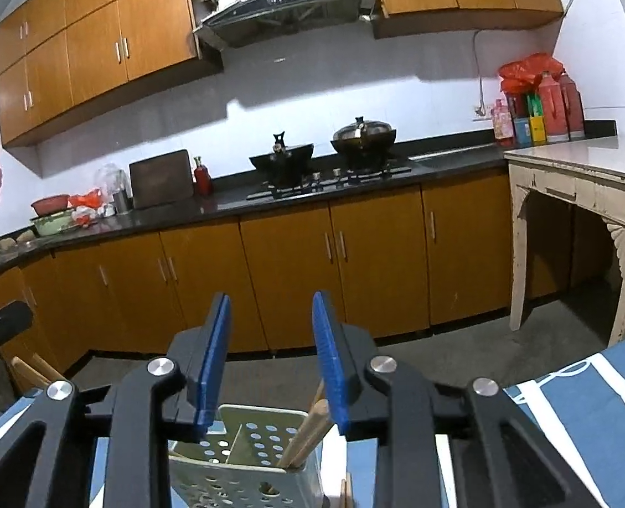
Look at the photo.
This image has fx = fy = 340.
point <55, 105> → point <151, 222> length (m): 1.06
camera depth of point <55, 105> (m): 1.45
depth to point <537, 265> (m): 1.39
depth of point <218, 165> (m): 1.89
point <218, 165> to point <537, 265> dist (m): 1.81
